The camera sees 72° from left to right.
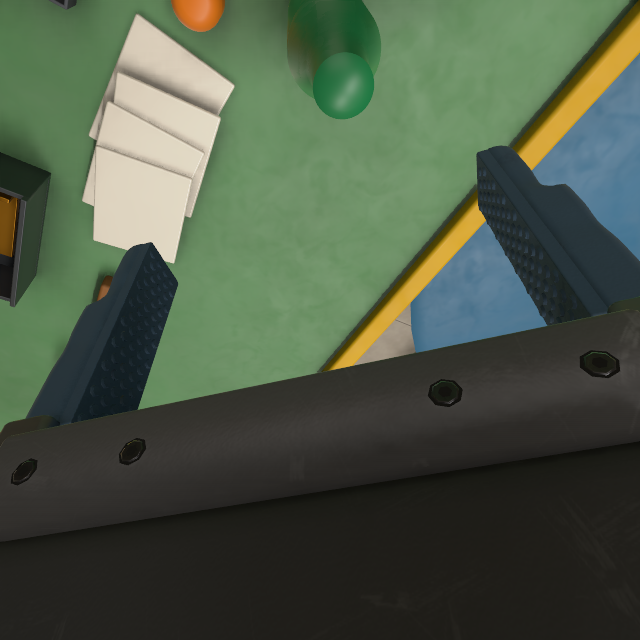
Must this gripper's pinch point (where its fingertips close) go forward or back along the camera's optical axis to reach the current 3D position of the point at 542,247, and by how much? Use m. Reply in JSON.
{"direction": "back", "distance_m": 0.053}

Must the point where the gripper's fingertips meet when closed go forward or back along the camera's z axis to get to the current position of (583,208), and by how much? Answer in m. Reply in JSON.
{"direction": "back", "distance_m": 0.049}

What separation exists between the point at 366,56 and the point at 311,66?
29mm

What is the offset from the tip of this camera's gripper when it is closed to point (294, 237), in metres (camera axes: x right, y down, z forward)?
(-0.025, -0.058, 0.332)

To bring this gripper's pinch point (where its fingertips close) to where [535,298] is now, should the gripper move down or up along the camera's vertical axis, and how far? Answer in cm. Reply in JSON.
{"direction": "down", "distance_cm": 2.8}

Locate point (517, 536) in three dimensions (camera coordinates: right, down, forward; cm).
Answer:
(2.1, 2.3, 4.7)

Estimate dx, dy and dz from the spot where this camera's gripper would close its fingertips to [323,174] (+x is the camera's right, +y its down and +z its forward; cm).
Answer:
(0.6, -11.1, 28.3)

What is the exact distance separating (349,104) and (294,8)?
111 mm

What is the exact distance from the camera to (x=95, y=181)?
1.360ft

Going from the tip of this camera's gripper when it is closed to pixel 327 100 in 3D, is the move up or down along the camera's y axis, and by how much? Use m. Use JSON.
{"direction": "up", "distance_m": 0.073}

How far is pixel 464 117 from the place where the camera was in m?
0.402

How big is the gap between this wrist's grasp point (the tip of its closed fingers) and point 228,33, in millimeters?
285

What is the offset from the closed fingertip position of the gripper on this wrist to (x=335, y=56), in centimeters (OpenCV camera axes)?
(1.0, -8.9, 5.2)

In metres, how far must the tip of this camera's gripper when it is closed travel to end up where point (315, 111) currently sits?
0.286

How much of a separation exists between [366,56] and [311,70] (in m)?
0.030

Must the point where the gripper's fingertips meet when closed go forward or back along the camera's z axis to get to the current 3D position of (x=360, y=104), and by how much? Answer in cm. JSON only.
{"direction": "forward", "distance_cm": 6.5}

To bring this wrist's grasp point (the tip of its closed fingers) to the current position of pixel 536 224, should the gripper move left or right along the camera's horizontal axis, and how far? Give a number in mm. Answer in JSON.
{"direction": "right", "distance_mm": 54}

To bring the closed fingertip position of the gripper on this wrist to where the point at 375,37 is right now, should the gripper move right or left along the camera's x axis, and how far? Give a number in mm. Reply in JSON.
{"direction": "right", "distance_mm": 34}

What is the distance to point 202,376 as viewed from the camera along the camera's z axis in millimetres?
643

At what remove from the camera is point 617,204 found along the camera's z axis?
0.538 metres
